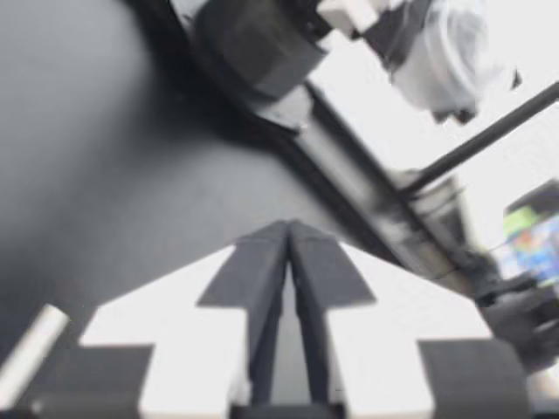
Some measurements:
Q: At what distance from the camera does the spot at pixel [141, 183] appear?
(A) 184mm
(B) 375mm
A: B
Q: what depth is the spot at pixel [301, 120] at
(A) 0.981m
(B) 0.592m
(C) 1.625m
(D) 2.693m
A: B
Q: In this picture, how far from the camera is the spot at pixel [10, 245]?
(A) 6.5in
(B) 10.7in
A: B
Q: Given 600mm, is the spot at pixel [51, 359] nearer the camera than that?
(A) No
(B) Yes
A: B
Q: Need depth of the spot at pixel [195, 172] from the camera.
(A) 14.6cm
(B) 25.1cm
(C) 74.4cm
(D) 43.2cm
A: D
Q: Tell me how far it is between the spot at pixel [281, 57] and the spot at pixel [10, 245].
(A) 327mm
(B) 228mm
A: A
